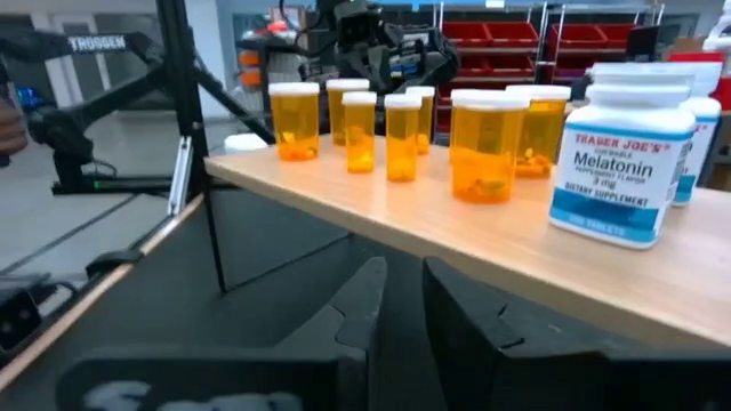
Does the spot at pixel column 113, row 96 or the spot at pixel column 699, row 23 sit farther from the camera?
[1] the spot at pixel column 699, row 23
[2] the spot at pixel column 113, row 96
1
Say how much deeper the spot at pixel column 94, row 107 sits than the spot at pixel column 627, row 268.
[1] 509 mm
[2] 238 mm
1
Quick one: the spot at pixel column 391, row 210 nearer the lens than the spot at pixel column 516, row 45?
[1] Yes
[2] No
1
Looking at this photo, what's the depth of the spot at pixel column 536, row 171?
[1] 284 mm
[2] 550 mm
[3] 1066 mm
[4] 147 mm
1
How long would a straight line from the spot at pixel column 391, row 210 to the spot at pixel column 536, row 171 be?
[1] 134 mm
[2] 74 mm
1
